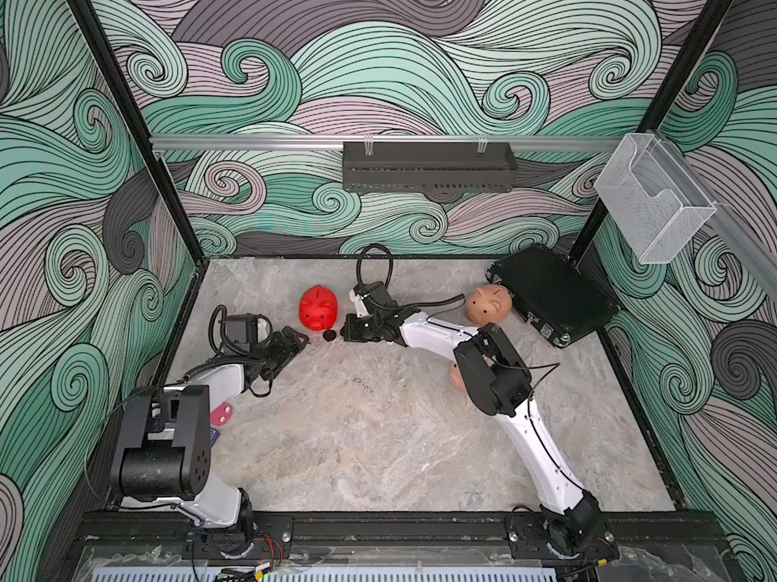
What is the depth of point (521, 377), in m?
0.646
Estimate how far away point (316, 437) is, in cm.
87.6
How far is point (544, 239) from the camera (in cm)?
124.0
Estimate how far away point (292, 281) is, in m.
1.181
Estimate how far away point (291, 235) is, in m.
1.243
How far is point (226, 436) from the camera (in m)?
0.879
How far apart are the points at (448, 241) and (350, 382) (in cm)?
56.3
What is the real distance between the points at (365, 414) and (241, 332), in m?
0.350
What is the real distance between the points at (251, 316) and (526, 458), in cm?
55.3
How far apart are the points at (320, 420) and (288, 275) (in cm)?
46.6
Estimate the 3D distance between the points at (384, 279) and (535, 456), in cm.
66.0
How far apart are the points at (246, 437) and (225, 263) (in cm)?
56.1
